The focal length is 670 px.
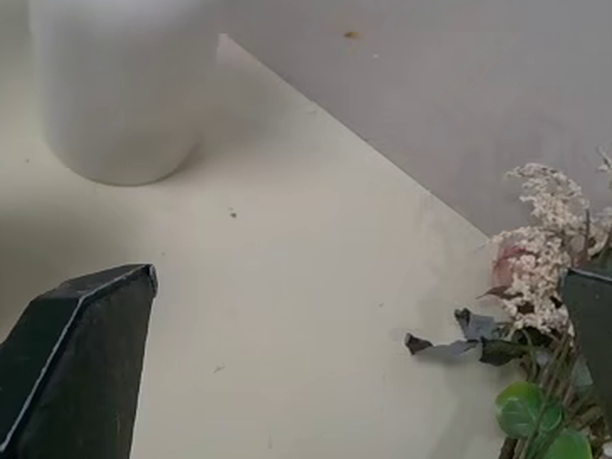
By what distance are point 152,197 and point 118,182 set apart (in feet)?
0.057

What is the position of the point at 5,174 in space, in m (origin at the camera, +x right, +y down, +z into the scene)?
(-0.140, -0.026, 0.308)

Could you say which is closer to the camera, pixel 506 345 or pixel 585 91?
pixel 506 345

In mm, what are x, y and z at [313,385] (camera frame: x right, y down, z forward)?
(3, 69, 297)

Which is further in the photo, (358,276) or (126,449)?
(358,276)

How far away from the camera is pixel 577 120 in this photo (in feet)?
1.503

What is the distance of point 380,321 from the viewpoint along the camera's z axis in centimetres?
32.5

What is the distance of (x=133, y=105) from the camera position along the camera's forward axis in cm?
27.5

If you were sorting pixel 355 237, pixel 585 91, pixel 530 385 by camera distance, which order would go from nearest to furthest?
pixel 530 385 → pixel 355 237 → pixel 585 91

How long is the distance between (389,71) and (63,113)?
0.220 m

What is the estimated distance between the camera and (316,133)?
383mm

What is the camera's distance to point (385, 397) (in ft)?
0.997

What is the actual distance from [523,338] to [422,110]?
6.93 inches

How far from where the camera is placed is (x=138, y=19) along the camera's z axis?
24.2cm

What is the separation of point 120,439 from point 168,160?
9.68 inches

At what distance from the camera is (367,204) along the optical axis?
14.36 inches

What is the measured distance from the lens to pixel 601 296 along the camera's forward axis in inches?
3.69

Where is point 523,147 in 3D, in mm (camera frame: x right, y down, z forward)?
(140, -53, 427)

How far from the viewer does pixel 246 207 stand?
0.340 metres

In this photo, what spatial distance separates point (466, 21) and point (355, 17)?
91 mm

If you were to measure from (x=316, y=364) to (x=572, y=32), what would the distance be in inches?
14.43

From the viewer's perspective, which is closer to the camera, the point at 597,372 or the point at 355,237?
the point at 597,372

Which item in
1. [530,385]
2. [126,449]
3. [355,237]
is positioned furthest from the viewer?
[355,237]
